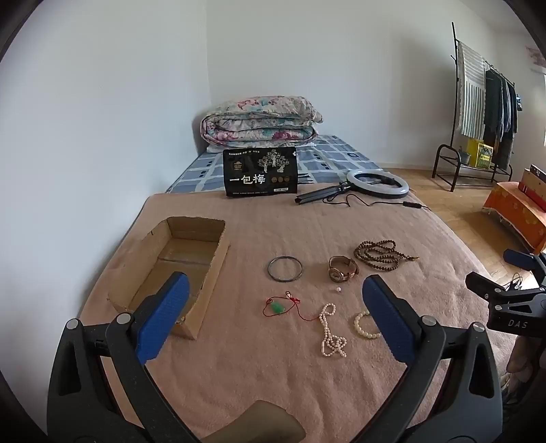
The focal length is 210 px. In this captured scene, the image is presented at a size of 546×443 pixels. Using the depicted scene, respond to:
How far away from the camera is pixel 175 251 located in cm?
44.1

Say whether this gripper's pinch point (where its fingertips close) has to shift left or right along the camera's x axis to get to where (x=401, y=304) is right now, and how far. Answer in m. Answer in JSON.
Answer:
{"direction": "right", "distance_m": 0.057}

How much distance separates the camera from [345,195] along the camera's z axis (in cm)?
66.8

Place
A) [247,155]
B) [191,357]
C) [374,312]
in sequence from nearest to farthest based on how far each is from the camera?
1. [374,312]
2. [191,357]
3. [247,155]

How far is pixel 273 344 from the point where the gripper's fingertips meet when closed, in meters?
0.212

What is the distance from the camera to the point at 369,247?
1.439 feet

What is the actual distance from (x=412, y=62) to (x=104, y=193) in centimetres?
244.2

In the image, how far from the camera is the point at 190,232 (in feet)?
1.553

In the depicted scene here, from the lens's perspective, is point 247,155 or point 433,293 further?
point 247,155

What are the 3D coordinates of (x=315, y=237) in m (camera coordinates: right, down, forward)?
(0.098, 0.054, 0.486)

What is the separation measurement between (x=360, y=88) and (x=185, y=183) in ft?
5.317

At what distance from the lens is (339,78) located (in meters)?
1.436

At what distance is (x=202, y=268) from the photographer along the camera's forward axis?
0.403 meters

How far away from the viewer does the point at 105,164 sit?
42.6 centimetres

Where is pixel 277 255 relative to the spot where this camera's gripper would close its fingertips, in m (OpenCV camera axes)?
(0.008, 0.052, 0.310)

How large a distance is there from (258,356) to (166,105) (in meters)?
0.979

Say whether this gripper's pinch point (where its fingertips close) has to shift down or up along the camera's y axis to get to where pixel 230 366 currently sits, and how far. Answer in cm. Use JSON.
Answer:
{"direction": "down", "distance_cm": 18.4}

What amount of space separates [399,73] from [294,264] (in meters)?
2.061

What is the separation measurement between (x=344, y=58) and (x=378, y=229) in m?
1.628

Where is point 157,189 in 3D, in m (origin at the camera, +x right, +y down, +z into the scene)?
(-0.457, -0.099, 0.734)

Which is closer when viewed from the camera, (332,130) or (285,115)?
(285,115)

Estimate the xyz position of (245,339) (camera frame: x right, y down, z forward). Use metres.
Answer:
(-0.042, 0.191, 0.280)

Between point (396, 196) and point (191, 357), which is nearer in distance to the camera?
point (191, 357)

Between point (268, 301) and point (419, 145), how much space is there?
226.3cm

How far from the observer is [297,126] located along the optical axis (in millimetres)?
1204

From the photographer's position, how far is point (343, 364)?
232 millimetres

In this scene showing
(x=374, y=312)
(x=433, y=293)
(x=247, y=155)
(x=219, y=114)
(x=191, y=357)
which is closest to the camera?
(x=374, y=312)
